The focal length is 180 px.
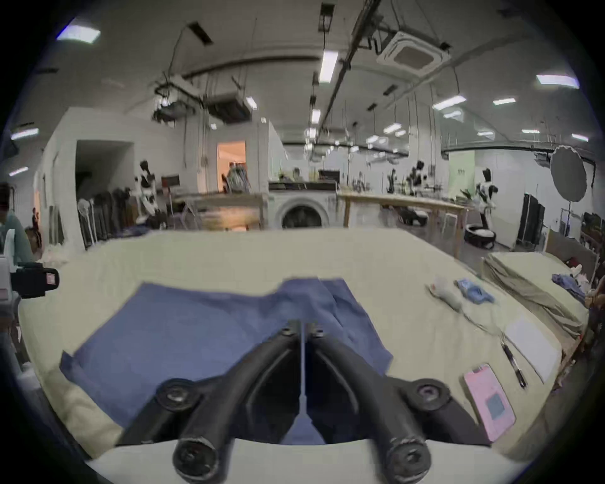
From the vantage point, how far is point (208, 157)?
5.59 m

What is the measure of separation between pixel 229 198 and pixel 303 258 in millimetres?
1236

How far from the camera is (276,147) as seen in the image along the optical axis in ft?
23.11

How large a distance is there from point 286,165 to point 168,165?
16.974 feet

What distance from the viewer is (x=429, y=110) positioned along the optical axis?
430.3 centimetres

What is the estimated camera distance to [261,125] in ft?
17.79

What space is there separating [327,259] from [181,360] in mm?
546

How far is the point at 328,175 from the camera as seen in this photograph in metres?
7.74

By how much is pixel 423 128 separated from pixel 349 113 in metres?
3.87

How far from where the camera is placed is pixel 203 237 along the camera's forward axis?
0.90 m

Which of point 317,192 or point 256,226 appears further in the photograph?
point 256,226

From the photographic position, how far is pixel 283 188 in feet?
4.74

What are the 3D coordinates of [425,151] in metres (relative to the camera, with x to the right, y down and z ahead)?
(4.415, -3.263, 4.919)

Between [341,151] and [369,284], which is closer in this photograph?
[369,284]

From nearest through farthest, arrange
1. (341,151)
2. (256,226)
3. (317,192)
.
1. (317,192)
2. (256,226)
3. (341,151)

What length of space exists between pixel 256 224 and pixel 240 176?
51.5 cm

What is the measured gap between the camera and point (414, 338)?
28.4cm

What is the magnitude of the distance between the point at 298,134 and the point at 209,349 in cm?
894.0

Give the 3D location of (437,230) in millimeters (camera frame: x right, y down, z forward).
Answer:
(3150, -272, 3423)

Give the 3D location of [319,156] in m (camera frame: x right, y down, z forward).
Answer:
(0.777, -3.951, 7.644)

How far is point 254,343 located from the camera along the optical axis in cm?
29.9

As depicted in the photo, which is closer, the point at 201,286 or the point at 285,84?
the point at 201,286

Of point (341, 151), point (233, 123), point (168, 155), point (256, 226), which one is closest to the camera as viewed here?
point (256, 226)
